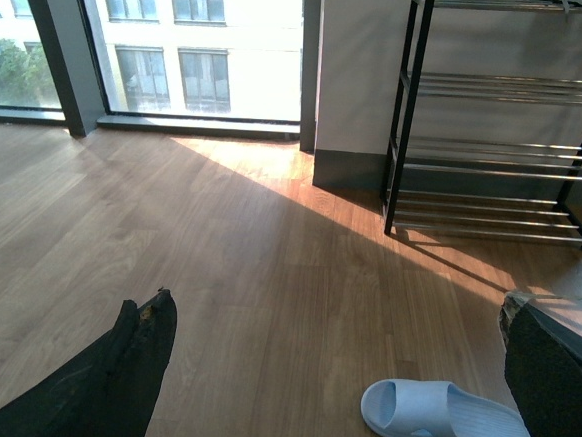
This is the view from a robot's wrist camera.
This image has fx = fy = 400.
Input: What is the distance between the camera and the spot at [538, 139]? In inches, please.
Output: Estimated at 42 inches.
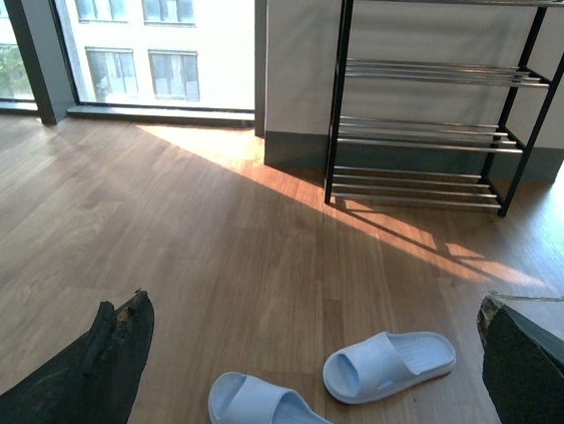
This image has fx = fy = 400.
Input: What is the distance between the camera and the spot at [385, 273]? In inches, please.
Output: Estimated at 34 inches.
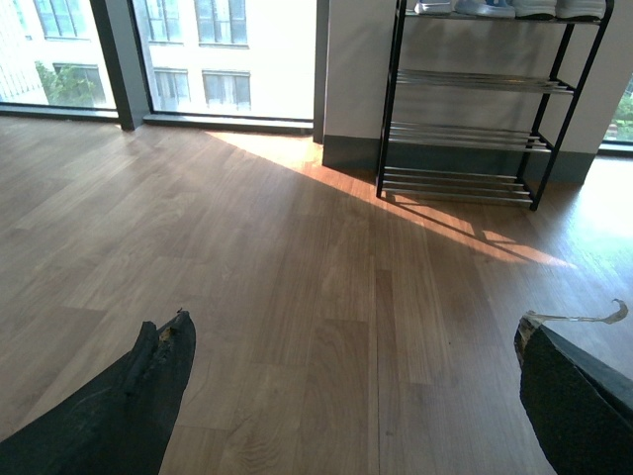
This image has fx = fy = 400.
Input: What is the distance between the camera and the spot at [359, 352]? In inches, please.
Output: Estimated at 29 inches.
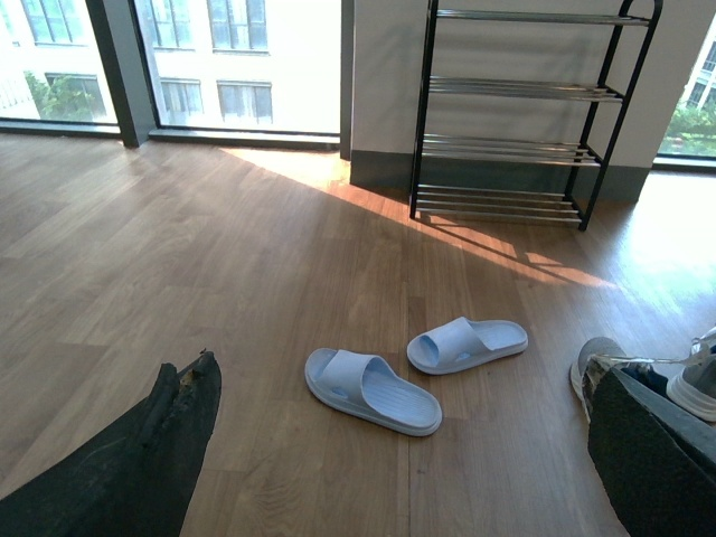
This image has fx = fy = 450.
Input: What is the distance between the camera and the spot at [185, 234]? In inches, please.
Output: Estimated at 47 inches.
